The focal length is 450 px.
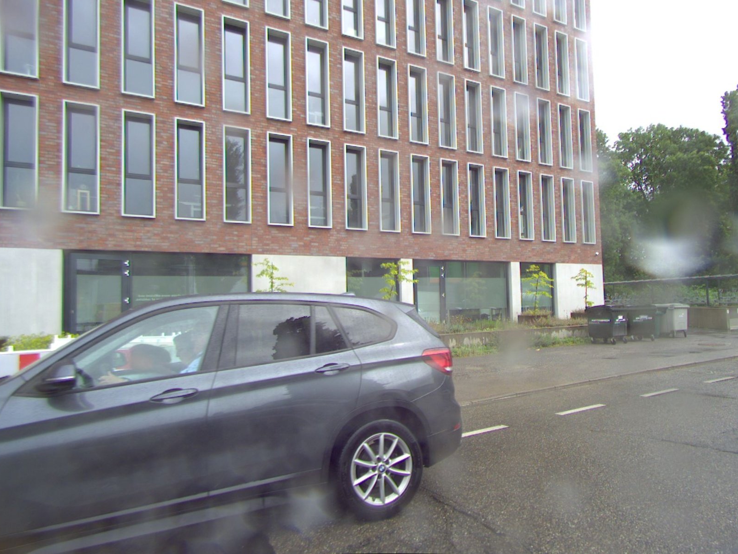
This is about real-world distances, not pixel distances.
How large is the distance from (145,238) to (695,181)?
60.2 meters

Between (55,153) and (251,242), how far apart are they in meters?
5.46

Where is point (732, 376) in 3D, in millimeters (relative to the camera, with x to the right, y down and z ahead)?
(6495, 1711, 7732)

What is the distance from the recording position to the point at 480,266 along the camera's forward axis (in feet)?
87.6

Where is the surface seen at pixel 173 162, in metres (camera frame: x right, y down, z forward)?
(-5.74, -3.25, 13.80)

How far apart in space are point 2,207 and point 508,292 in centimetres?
1704

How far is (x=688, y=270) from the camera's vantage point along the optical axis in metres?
48.6

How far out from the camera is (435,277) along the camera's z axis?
1785 centimetres

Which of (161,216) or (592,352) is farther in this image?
(161,216)

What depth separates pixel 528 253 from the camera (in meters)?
19.7

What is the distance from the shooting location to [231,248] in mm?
14434

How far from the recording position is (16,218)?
12226 mm

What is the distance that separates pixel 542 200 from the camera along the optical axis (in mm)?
20894

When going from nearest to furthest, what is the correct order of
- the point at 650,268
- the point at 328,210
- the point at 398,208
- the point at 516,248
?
the point at 328,210, the point at 398,208, the point at 516,248, the point at 650,268

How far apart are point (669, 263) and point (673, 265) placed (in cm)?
387

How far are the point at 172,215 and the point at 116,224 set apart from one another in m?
1.45

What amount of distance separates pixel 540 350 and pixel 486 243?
22.0ft

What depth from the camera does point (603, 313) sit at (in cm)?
1541

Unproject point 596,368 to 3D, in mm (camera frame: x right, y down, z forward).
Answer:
(4814, 1864, 9339)

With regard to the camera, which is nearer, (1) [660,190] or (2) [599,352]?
(2) [599,352]

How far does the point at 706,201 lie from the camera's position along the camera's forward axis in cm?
4951

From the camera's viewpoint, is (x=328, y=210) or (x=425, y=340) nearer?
(x=425, y=340)

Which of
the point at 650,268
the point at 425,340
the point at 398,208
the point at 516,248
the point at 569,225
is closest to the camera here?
the point at 425,340
